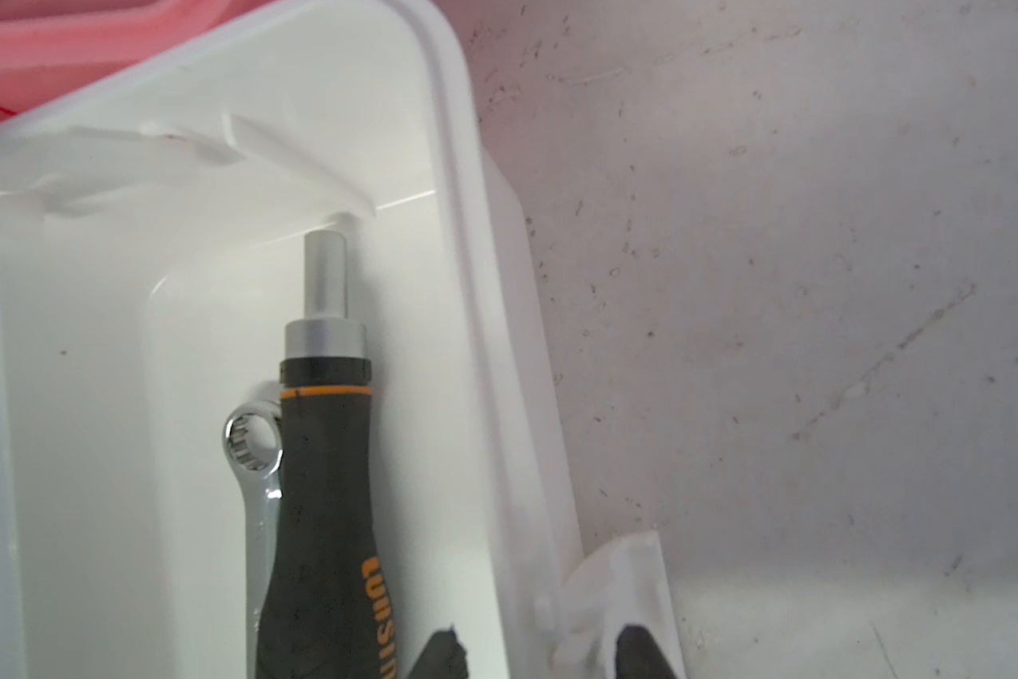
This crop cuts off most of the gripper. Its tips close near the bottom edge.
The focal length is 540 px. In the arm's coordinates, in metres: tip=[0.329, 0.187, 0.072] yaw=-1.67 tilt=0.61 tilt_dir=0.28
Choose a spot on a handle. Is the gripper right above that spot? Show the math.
Handle: at (327, 667)
Going straight down, the gripper lands at: (536, 659)
Offset right in the image ≈ -0.062 m
Offset up in the image ≈ -0.020 m
Image right, in the arm's axes = (cos(yaw), sin(yaw)) = (cos(-1.67), sin(-1.67)) = (-0.099, -0.995)
Image up, in the arm's axes = (-sin(yaw), cos(yaw)) = (0.995, -0.099)
Move = offset right × image right + offset up × image up = -0.062 × (-0.099, -0.995) + (-0.020) × (0.995, -0.099) = (-0.014, 0.064) m
New position = tip + move = (0.329, 0.187) + (-0.014, 0.064) = (0.315, 0.251) m
Length of the move = √((-0.014)² + 0.064²) = 0.066 m
Lined up (within 0.02 m)? 0.066 ≥ 0.02, so no
